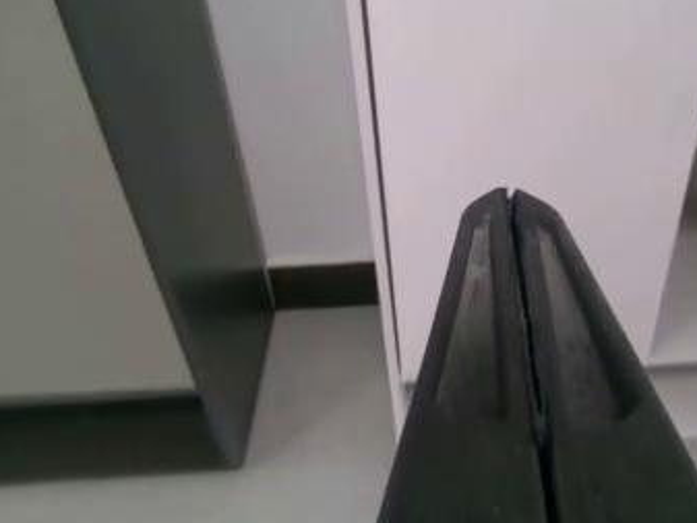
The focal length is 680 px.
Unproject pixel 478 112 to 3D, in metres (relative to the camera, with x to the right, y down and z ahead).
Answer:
(0.086, -0.098, 0.435)

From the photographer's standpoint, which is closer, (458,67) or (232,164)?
(458,67)

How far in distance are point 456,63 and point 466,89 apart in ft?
0.064

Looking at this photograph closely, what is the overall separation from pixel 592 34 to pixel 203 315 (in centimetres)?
40.2

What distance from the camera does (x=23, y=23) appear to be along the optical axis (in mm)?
428

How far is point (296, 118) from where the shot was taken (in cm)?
72.7

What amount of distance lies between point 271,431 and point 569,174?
1.431 feet

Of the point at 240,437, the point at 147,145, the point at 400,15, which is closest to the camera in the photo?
the point at 400,15

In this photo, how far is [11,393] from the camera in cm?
63.2

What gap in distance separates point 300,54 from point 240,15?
6.6cm

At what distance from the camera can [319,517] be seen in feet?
2.153

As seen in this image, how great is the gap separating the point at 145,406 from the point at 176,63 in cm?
35.4

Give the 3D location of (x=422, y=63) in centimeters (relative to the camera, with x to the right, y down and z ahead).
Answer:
(4.7, -12.4, 41.8)

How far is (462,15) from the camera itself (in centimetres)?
39.8

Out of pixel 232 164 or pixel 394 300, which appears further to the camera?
pixel 232 164

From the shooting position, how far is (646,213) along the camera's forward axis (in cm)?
47.3

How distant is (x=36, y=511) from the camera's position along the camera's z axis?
707mm

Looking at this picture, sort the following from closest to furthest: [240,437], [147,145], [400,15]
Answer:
[400,15], [147,145], [240,437]

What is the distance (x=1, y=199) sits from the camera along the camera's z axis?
0.507 metres

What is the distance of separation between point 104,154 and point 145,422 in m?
0.338

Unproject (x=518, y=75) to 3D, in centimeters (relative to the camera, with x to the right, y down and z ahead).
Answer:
(10.8, -11.9, 41.7)

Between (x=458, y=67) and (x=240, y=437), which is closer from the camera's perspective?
(x=458, y=67)

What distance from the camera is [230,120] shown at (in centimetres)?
72.2
